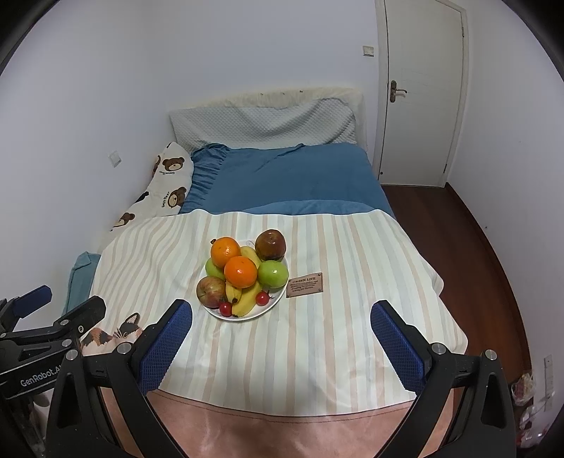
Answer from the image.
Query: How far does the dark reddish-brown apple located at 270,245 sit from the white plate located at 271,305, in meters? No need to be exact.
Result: 0.12 m
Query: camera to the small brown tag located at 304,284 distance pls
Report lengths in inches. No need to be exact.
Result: 16 in
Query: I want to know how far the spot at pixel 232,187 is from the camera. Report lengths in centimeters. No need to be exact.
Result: 126 cm
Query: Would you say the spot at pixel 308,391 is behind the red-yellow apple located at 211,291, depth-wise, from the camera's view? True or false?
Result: false
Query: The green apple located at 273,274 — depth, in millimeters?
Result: 395 mm
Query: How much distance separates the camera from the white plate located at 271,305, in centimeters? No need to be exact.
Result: 39 cm
